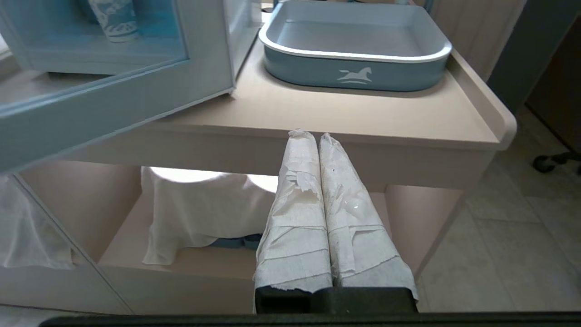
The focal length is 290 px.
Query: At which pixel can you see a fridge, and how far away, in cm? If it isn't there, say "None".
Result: None
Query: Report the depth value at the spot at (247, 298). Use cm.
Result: 83.5
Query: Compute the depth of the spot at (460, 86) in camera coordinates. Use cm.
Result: 51.3
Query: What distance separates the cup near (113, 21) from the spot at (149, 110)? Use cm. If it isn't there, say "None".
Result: 20.6
